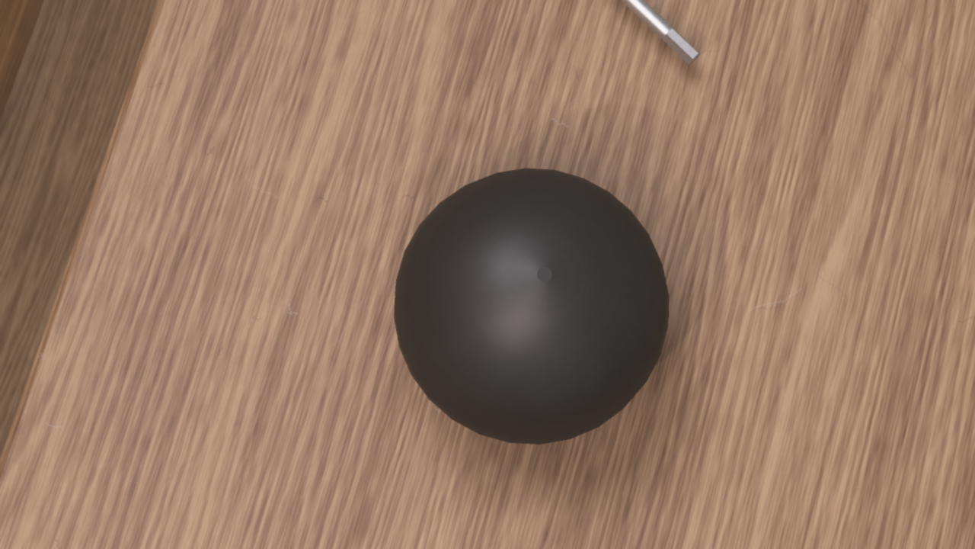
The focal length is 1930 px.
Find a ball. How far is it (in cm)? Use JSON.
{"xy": [531, 306], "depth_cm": 43.6}
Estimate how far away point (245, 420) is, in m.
0.49
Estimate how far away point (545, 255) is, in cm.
43.8
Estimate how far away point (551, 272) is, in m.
0.44
